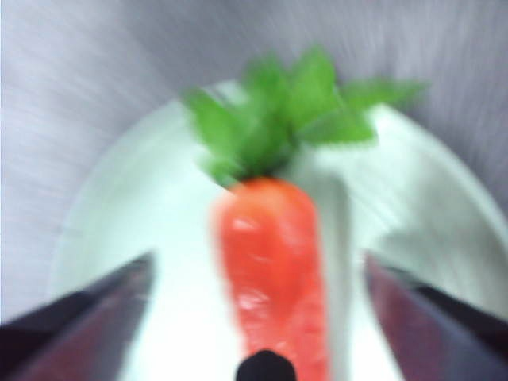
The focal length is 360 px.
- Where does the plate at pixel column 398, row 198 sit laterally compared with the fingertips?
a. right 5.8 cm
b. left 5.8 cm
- a
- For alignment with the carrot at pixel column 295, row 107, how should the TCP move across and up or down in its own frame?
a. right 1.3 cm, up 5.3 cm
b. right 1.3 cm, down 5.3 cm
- a
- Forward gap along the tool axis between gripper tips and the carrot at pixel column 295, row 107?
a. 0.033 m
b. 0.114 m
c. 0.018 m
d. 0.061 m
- c
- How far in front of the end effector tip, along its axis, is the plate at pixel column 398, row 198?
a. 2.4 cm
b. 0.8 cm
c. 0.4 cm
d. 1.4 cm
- a
